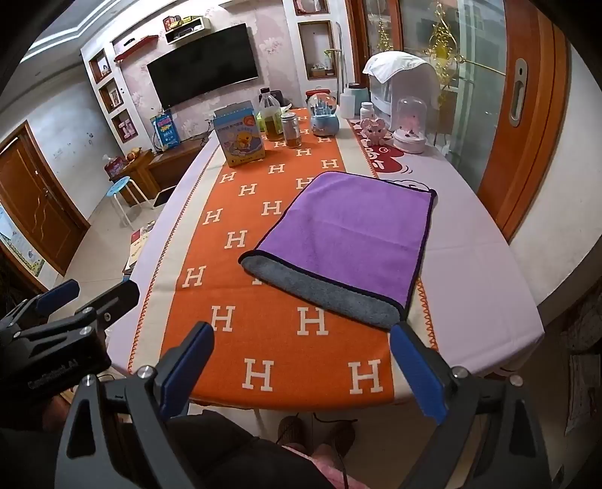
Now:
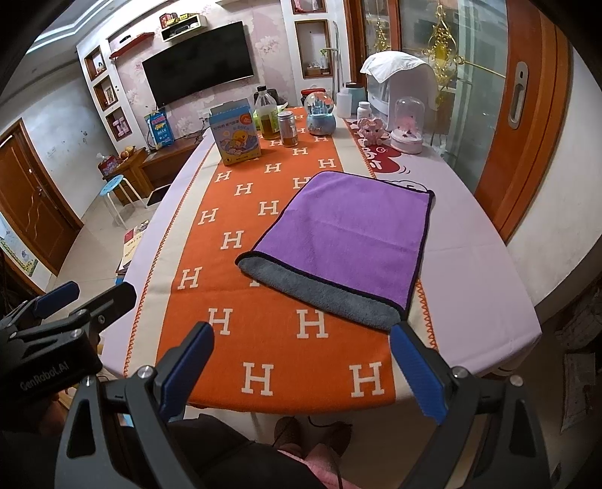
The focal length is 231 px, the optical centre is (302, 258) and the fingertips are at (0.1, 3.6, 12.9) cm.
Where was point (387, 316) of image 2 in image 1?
[387, 314]
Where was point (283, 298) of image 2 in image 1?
[285, 296]
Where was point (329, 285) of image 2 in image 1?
[330, 283]
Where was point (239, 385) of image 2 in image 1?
[240, 381]
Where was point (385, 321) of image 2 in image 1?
[385, 319]
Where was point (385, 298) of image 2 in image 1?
[386, 297]
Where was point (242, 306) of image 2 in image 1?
[246, 303]
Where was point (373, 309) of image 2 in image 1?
[372, 307]
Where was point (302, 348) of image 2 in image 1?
[302, 345]
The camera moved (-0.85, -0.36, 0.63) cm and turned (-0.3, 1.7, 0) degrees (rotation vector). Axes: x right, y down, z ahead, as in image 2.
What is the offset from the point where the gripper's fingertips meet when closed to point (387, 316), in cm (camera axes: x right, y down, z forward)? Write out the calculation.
In image 1: (387, 314)
Lens distortion: small
Corrected for the turn = (387, 314) rotated by (0.3, -1.7, 0) degrees = (379, 312)
Shift in x = 379 - 387 = -8 px, too small to triangulate
Estimated depth ≈ 29.6 cm
Right of the camera ≈ 11.8 cm
Down from the camera ≈ 8.0 cm
Offset = (right, down, depth) - fingertips = (11.8, 8.0, 29.6) - (0.1, 3.6, 12.9) = (11.7, 4.4, 16.7) cm
Between the fingers? no
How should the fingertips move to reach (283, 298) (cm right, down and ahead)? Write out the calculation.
In image 1: (285, 296)
Lens distortion: small
Corrected for the turn = (285, 296) rotated by (0.3, -1.7, 0) degrees = (278, 295)
Shift in x = 278 - 283 = -5 px, too small to triangulate
Estimated depth ≈ 35.3 cm
Right of the camera ≈ -2.9 cm
Down from the camera ≈ 6.3 cm
Offset = (right, down, depth) - fingertips = (-2.9, 6.3, 35.3) - (0.1, 3.6, 12.9) = (-3.0, 2.7, 22.4) cm
Between the fingers? no
